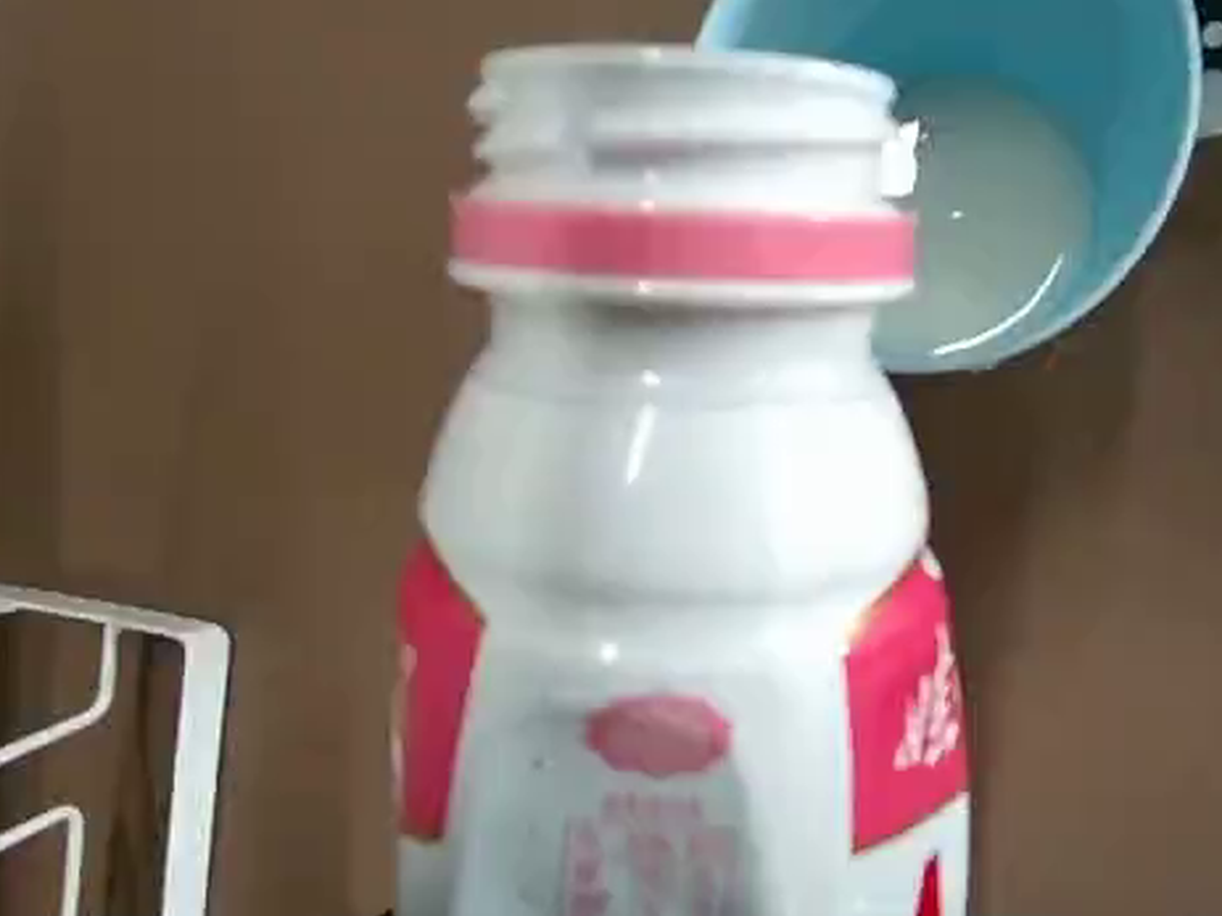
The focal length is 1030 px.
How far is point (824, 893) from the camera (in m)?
0.082
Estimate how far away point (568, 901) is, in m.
0.080
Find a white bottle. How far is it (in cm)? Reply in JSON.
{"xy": [682, 653], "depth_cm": 7.6}
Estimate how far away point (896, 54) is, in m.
0.203
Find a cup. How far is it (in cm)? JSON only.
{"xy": [1009, 125], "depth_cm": 21.3}
